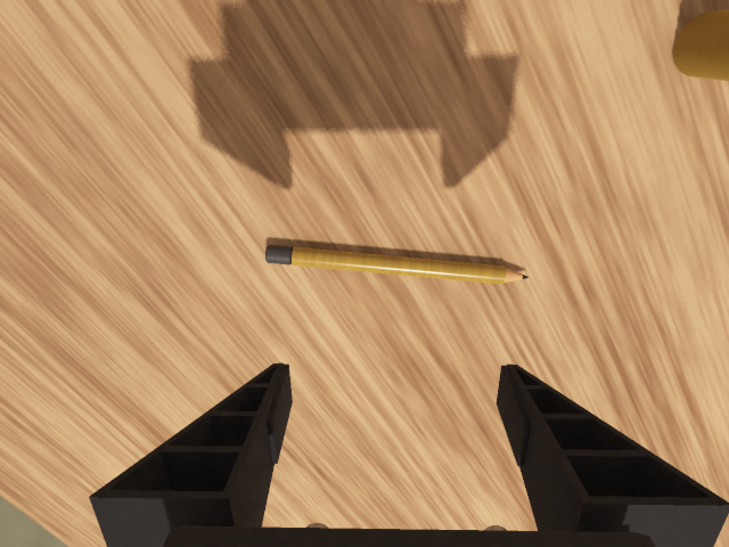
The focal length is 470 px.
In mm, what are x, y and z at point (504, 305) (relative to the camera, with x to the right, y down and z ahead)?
(73, 17, 245)

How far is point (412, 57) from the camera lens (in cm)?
19.4

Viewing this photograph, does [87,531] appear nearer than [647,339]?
No

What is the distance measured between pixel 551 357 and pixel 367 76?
176mm

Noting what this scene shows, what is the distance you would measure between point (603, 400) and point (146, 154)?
276mm

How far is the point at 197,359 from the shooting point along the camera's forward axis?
0.266 metres

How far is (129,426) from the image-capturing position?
29.0cm

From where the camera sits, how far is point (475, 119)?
0.670ft

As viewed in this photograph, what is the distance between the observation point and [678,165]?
211 millimetres

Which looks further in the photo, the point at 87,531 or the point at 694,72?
the point at 87,531

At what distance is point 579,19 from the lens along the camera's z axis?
0.611 feet

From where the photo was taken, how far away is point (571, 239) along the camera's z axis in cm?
22.8

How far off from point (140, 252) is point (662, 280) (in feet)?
0.864

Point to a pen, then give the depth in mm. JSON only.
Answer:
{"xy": [391, 264], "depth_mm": 227}

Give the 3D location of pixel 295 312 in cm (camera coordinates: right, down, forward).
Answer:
(-3.7, 2.1, 25.0)

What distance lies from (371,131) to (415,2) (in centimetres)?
5.2

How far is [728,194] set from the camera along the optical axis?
0.216 meters
